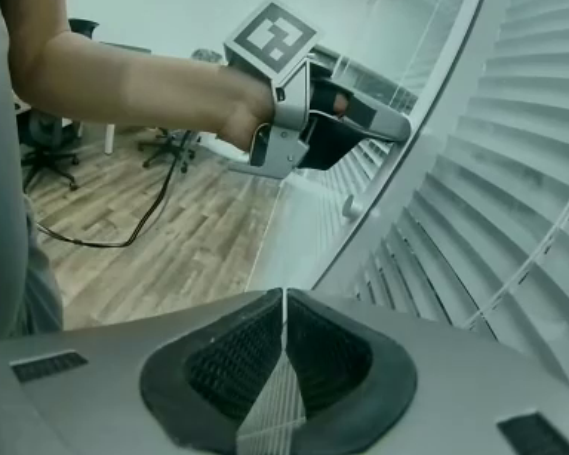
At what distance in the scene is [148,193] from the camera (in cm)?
181.2

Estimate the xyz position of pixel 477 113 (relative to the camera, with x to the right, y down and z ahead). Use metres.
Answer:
(0.182, -0.098, 0.151)

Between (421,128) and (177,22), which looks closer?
(421,128)

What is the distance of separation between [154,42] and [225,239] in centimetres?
289.6

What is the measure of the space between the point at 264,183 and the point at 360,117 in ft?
9.362

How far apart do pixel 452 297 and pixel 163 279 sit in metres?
1.483

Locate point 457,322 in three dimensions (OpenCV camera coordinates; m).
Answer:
(0.120, 0.072, 0.134)

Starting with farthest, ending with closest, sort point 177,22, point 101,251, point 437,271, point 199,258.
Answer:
point 177,22
point 199,258
point 101,251
point 437,271

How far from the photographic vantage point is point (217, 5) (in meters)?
1.875

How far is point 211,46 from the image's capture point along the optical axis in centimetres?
220.9

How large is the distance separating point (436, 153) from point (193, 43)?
331.1cm

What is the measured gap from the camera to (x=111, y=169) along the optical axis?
178.6 cm

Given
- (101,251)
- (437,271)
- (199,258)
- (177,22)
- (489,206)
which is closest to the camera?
(489,206)

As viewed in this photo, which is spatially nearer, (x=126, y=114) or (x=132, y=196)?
(x=126, y=114)

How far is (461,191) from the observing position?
16.2cm

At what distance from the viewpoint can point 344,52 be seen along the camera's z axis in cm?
212.0

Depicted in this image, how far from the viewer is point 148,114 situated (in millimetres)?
172

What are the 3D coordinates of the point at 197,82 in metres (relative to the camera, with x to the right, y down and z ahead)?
(-0.077, -0.124, 0.162)

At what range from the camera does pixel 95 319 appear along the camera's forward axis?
936 mm

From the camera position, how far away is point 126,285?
45.63 inches

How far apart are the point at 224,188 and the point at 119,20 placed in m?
3.051

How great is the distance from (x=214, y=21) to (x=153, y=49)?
97.5 centimetres

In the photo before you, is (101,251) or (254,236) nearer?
(101,251)
